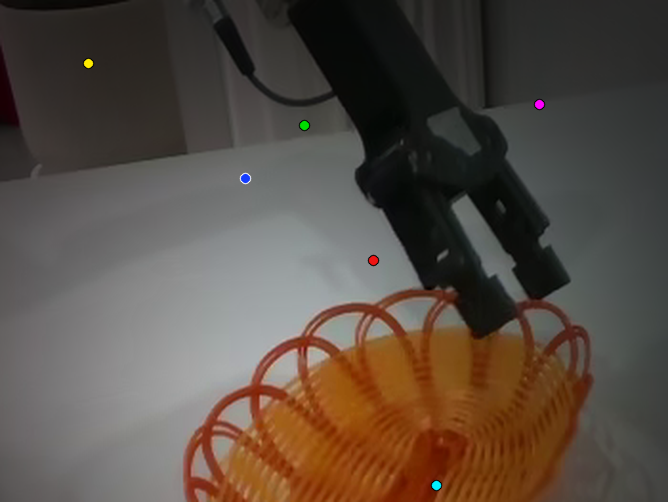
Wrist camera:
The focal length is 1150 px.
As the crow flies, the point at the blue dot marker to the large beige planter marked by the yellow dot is 152.2 centimeters.
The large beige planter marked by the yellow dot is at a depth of 218.6 centimeters.
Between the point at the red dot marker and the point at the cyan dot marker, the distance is 21.4 centimeters.
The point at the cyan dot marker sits 41.4 centimeters from the camera.
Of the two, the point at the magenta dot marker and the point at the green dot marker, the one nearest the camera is the point at the magenta dot marker.
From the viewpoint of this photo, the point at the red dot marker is 61.1 centimeters away.
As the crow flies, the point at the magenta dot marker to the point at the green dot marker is 116.4 centimeters.
